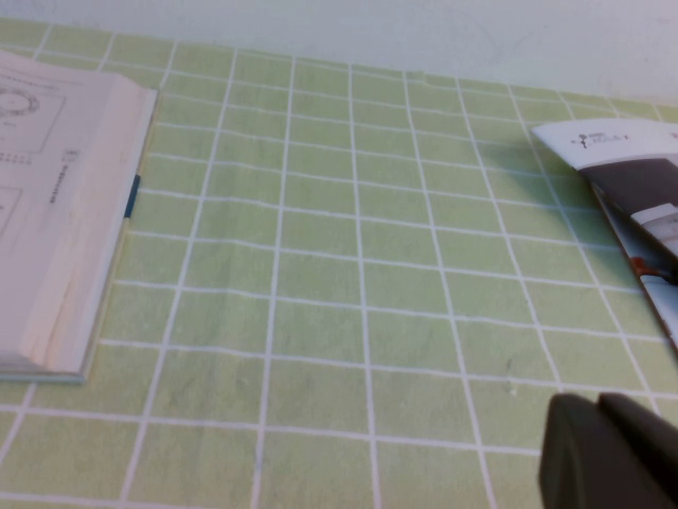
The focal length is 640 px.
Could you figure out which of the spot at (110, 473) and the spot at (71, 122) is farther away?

My answer is the spot at (71, 122).

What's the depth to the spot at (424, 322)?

0.357 meters, roughly.

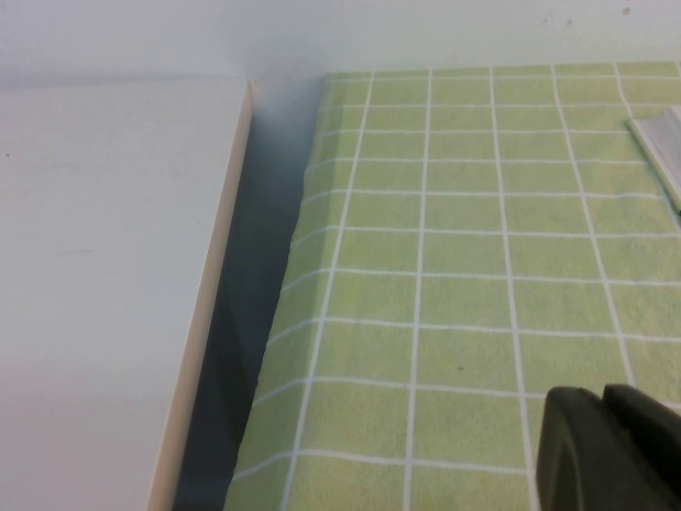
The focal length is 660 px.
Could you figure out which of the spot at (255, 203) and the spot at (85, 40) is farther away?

My answer is the spot at (255, 203).

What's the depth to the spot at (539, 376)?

0.307 meters, roughly.

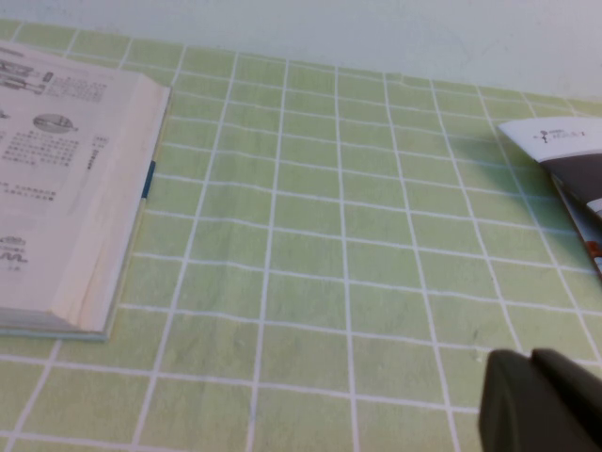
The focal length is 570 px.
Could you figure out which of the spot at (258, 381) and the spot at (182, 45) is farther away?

My answer is the spot at (182, 45).

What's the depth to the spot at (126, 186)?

0.378 meters, roughly.

